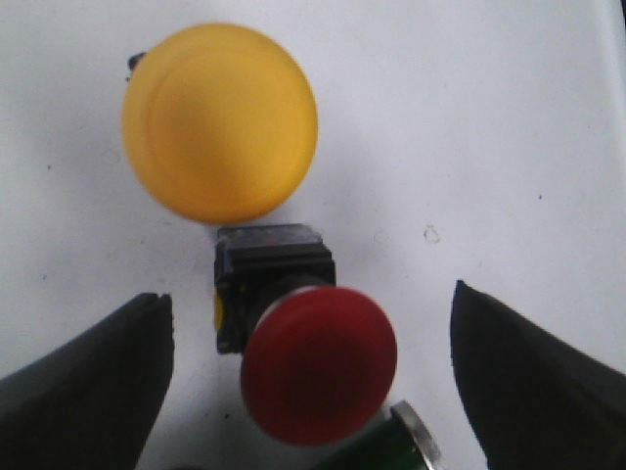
As seen in the photo, which lies farther from the camera: the spot at pixel (267, 67) or the spot at pixel (532, 118)?
spot at pixel (532, 118)
Which is nearer to us in this shot, the spot at pixel (69, 399) or the spot at pixel (603, 293)?
spot at pixel (69, 399)
how far away is the spot at pixel (441, 376) from the camera in this shot
Give it in cm. Leave out the unit.
22.0
distance camera the spot at pixel (485, 372)
Give it in cm. Leave out the unit.
10.1
Camera-to-spot at pixel (291, 121) range in cm? Leave out the unit.
9.6
